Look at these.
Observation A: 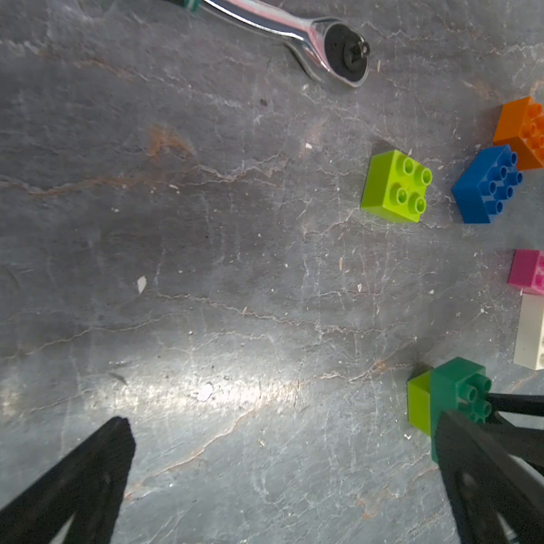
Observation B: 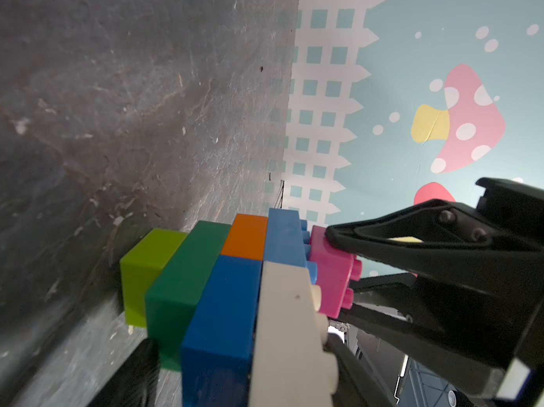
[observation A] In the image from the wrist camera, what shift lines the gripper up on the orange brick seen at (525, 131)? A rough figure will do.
7 in to the right, 3 in up.

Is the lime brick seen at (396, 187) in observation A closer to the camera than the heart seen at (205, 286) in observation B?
No.

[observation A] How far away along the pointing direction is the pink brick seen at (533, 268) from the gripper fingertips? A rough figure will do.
Approximately 7 in.

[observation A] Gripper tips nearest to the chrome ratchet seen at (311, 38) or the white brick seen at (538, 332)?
The chrome ratchet.

